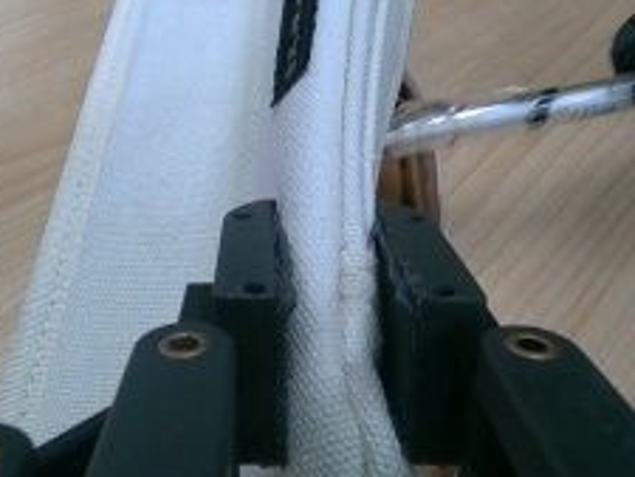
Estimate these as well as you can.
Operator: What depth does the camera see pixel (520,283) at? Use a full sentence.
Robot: From where the picture was taken, pixel (520,283) is about 8.4 in away.
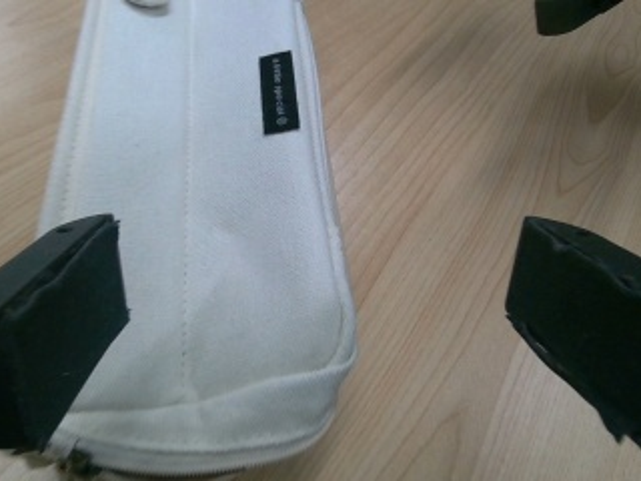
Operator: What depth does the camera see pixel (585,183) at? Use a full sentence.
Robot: From where the picture was taken, pixel (585,183) is about 10.0 in away.
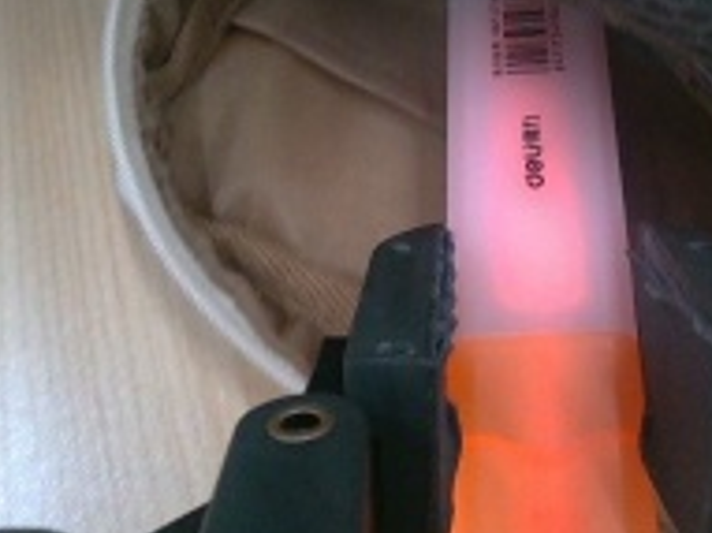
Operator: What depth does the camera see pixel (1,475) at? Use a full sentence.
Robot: From where the picture was taken, pixel (1,475) is about 5.3 in away.
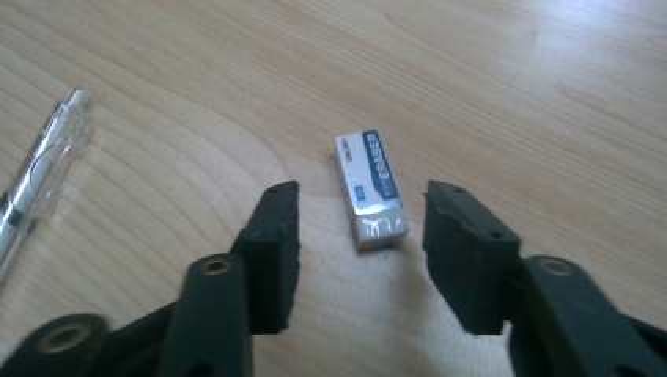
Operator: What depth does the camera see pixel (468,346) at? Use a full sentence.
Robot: From where the picture was taken, pixel (468,346) is about 4.3 in away.
